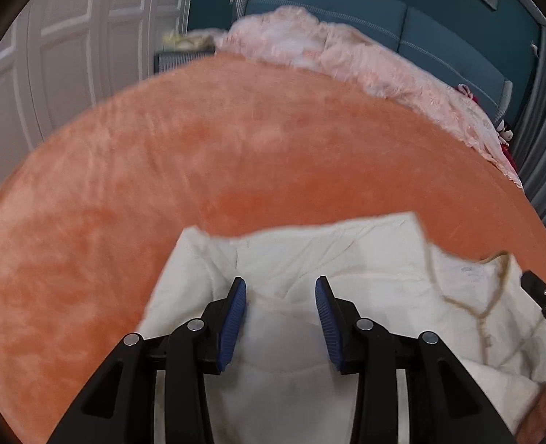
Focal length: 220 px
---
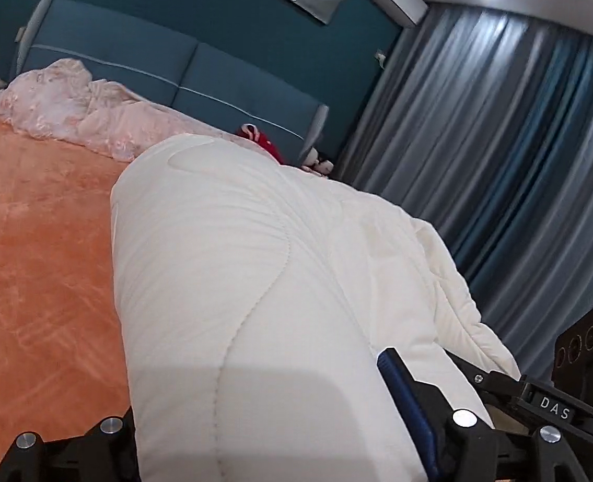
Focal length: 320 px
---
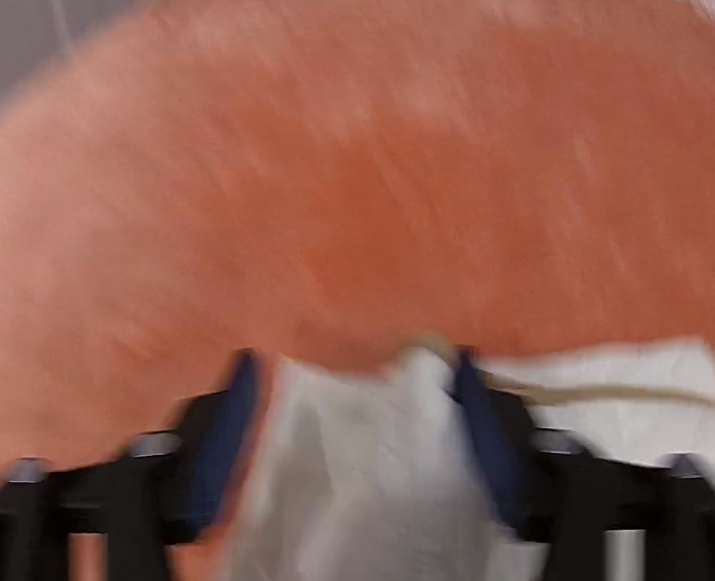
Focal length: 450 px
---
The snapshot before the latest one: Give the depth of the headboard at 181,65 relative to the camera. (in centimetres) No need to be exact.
150 centimetres

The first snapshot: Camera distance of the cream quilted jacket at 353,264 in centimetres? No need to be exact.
15 centimetres

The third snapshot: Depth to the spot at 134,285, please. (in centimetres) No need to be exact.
20 centimetres

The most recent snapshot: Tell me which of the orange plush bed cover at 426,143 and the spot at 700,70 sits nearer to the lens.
The orange plush bed cover at 426,143

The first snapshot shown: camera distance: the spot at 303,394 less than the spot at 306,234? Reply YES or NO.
YES

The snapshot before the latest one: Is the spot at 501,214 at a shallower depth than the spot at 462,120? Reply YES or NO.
YES

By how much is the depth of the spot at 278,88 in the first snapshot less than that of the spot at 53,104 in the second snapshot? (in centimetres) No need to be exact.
48 centimetres

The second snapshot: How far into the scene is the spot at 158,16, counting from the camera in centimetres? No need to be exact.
132 centimetres

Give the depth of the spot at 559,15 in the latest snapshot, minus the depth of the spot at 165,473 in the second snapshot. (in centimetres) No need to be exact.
42 centimetres

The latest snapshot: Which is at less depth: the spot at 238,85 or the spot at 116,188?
The spot at 116,188

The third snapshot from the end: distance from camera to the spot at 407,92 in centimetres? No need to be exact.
67 centimetres

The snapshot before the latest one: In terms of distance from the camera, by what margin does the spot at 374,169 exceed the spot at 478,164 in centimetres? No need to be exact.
60 centimetres

